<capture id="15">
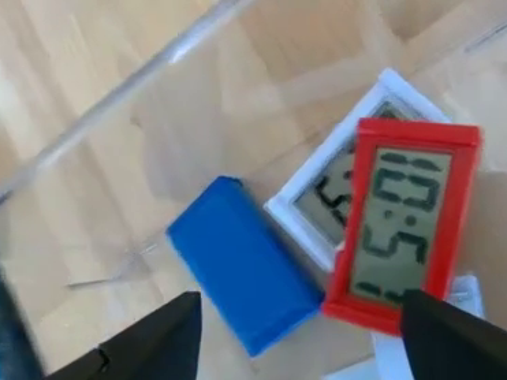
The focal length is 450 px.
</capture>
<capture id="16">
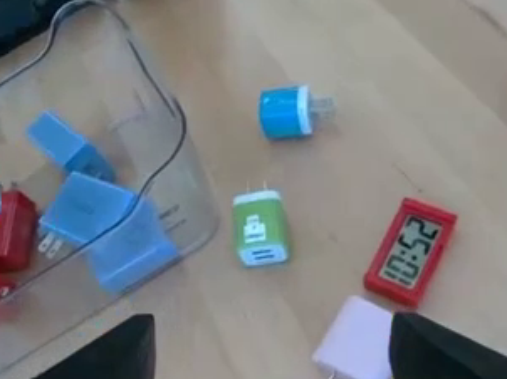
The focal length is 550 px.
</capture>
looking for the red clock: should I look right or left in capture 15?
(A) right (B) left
A
